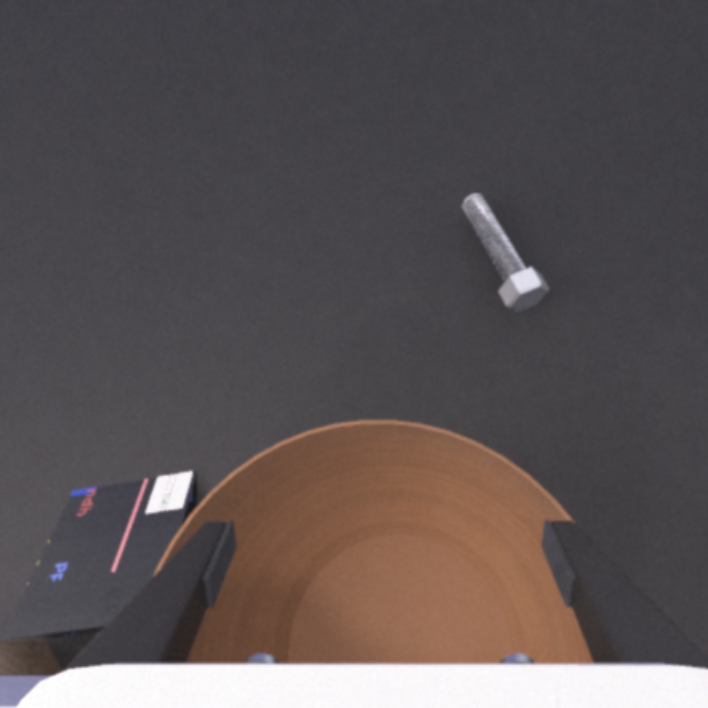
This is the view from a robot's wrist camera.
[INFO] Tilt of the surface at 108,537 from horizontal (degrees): 26 deg
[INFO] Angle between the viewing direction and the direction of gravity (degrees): 28 deg
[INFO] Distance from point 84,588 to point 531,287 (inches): 9.0 in
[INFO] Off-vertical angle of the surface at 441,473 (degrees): 19 deg
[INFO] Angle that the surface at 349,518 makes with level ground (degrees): 53 deg
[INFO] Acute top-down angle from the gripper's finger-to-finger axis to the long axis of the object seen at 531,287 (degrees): 70 deg
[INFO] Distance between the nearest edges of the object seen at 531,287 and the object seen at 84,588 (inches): 6.5 in
